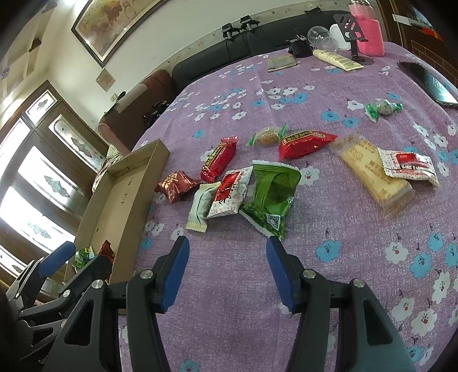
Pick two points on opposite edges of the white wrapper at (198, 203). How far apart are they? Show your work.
Real span: about 1.9 cm
Edges: (192, 202), (209, 207)
Apparent span = sqrt((209 - 192)^2 + (207 - 202)^2) = 18 px
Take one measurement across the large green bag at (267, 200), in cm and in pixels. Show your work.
Real span: about 5.5 cm
Edges: (260, 225), (278, 162)
Apparent span = sqrt((278 - 260)^2 + (225 - 162)^2) = 66 px
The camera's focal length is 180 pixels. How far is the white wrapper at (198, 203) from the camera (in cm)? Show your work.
Depth = focal length * real span / apparent span = 180 * 1.9 / 18 = 19.0 cm
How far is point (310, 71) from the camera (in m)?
0.28
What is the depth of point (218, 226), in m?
0.17
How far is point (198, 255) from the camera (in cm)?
16.5
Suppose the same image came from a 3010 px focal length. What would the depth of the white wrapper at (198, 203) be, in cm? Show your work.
Depth = focal length * real span / apparent span = 3010 * 1.9 / 18 = 317.7 cm
